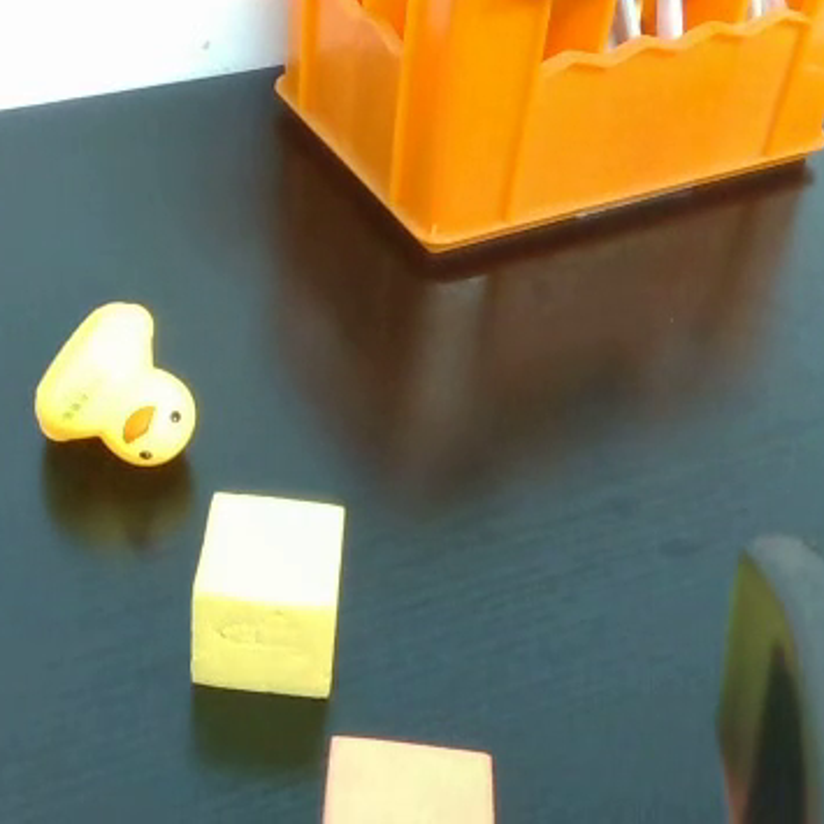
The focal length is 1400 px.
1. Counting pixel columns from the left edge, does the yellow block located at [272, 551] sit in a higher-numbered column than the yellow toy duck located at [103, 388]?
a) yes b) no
a)
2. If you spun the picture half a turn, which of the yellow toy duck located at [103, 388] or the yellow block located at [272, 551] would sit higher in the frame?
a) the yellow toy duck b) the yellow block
b)
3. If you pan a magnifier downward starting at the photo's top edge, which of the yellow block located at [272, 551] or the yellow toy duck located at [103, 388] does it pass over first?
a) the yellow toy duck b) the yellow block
a)
